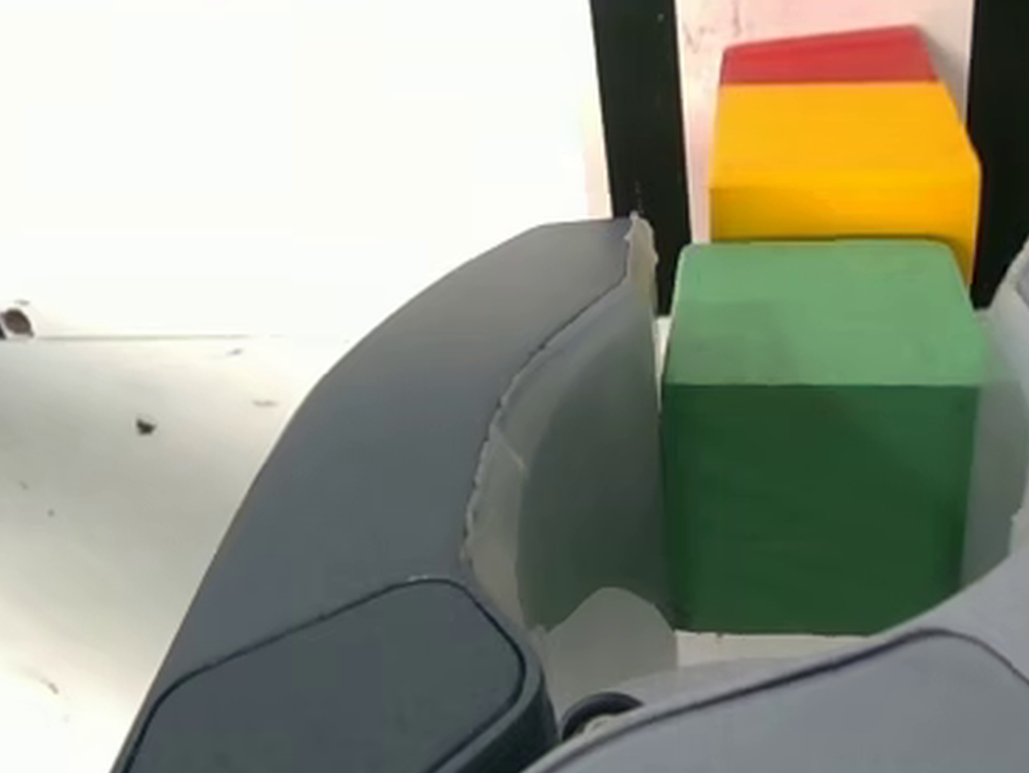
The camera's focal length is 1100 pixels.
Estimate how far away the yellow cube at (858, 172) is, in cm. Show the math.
True size ≈ 4.0 cm
Opposite edges: (711, 160), (980, 183)
Apparent size = √((980 - 711)² + (183 - 160)²) = 270 px
Depth = focal length × true size / apparent size = 1100 × 4.0 / 270 = 16.3 cm
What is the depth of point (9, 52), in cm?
25.1
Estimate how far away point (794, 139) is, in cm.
17.4
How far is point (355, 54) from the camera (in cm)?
24.3
